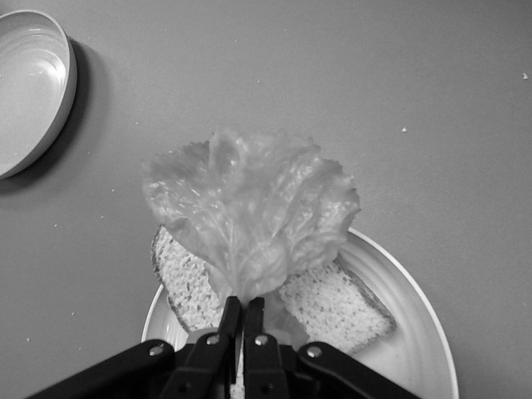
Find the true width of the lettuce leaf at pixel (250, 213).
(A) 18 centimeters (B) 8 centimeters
(B)
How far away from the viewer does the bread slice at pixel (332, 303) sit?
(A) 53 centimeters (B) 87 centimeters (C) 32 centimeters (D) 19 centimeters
(D)
